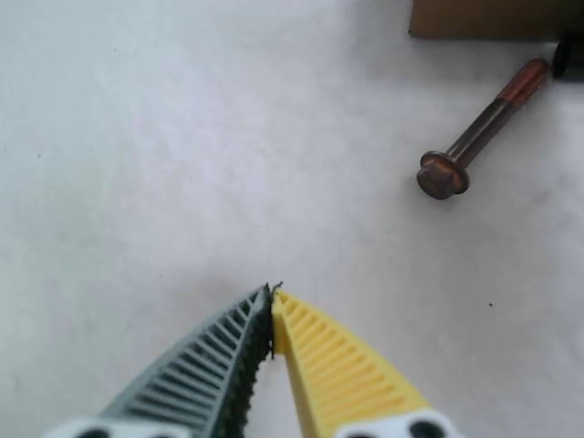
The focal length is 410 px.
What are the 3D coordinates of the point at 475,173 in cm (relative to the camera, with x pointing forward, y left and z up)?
(16.2, -7.2, 1.8)

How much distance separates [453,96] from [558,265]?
7.8cm

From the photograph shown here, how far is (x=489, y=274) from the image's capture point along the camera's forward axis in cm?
14.8

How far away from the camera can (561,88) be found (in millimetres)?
167

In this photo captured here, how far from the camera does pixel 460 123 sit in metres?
0.169

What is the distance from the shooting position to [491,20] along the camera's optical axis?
0.168m

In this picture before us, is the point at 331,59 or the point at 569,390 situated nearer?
the point at 569,390

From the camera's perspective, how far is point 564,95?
0.166m

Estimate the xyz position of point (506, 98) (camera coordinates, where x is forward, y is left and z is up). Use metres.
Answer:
(0.157, -0.082, 0.046)

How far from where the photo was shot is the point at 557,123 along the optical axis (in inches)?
6.41

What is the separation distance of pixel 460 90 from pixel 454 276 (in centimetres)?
7.9

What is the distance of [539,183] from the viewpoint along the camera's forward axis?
0.513 feet

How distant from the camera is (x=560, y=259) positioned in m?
0.146

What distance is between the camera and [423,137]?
170 millimetres

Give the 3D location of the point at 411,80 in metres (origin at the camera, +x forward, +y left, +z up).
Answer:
(0.179, -0.052, 0.060)

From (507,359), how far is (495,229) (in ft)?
0.151

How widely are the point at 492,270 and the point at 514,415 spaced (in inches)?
1.88

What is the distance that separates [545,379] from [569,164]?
0.079 meters

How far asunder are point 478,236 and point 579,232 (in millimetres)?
35
